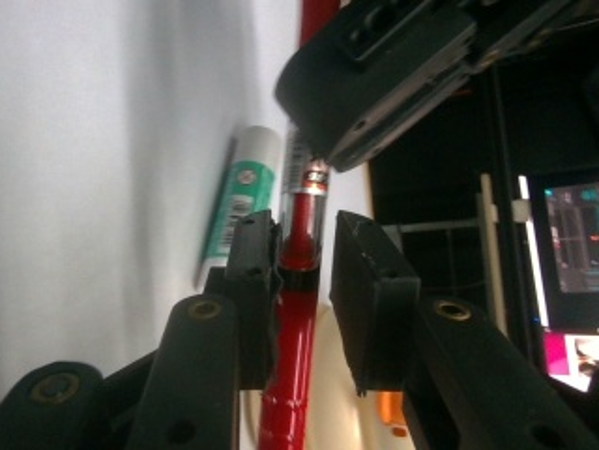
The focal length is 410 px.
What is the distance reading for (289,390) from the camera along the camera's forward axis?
0.284 ft

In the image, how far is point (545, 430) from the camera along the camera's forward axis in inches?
1.95

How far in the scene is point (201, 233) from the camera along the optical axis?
20.0 centimetres

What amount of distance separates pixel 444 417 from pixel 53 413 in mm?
57

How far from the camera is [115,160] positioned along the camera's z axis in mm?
155

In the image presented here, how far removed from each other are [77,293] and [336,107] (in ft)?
0.37

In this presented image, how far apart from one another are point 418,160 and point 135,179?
1790 millimetres

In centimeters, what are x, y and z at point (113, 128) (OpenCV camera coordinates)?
(-7.4, -3.8, 15.6)

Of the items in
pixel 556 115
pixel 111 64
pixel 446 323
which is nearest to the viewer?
pixel 446 323

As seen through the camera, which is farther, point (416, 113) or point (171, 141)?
point (171, 141)

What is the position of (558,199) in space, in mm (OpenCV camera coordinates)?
(966, -95, 1607)

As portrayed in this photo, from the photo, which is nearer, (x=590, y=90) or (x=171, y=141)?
(x=171, y=141)

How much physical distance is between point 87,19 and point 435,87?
0.440ft

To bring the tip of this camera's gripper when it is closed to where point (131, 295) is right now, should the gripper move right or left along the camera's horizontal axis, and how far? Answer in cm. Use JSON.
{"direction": "left", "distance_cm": 6.6}

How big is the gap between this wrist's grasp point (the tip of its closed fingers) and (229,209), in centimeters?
9.4

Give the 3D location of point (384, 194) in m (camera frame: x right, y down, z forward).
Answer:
(0.369, -0.136, 1.825)

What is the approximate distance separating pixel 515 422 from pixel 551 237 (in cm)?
178.4

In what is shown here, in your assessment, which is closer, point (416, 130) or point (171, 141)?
point (171, 141)

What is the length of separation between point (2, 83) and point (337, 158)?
0.11 metres

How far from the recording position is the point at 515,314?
1.11m

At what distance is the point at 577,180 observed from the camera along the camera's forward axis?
1.60 m

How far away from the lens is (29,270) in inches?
4.74

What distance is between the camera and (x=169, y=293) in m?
0.18

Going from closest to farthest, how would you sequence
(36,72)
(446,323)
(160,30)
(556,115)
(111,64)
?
1. (446,323)
2. (36,72)
3. (111,64)
4. (160,30)
5. (556,115)

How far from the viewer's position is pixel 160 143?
0.18 metres

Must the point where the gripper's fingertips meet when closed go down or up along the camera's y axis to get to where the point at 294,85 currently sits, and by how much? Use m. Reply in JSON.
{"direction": "up", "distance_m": 0.033}

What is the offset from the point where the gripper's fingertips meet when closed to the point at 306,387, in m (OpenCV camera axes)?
(0.003, 0.029, -0.024)
